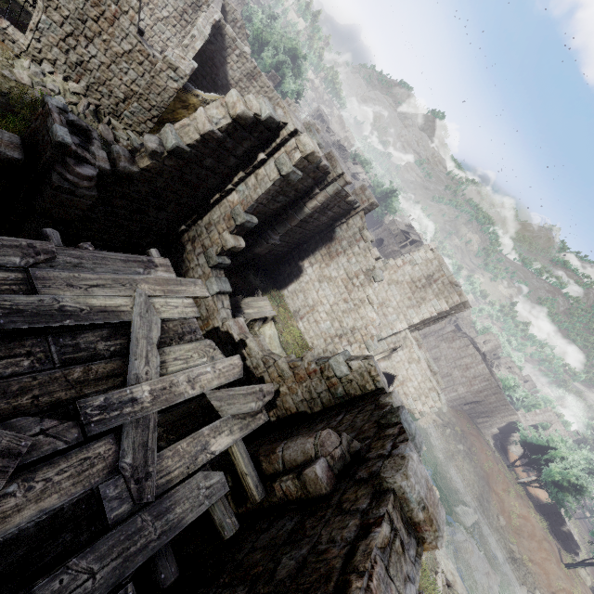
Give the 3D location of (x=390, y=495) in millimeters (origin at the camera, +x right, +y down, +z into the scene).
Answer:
(988, 2098, 3145)

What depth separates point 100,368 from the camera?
3.29m

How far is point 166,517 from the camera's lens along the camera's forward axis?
2969 millimetres

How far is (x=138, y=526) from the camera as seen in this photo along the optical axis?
276cm

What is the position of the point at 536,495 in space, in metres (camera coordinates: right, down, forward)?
(44.25, 36.55, 54.78)

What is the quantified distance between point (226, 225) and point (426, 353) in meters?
20.0

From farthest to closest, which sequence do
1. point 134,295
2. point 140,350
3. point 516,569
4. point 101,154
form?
point 516,569 > point 101,154 > point 134,295 > point 140,350

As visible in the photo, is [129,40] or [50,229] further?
[129,40]

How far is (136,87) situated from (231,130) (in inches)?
396

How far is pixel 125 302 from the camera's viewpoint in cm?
392

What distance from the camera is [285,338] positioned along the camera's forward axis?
18062 millimetres

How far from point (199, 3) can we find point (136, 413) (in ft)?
88.0

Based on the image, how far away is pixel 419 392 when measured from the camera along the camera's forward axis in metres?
21.4

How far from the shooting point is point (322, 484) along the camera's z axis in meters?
3.84

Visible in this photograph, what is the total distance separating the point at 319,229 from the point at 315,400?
12023 mm

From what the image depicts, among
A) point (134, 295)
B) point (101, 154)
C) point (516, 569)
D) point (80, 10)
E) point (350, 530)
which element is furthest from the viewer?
point (516, 569)

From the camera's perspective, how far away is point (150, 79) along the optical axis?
47.5ft

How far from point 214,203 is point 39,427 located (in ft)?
33.2

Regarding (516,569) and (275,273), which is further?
(516,569)

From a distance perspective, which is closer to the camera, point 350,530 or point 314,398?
point 350,530

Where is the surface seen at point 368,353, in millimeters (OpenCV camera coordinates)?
(4401, 3436, 18172)

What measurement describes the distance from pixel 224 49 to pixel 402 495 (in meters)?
28.0

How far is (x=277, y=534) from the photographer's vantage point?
342 centimetres
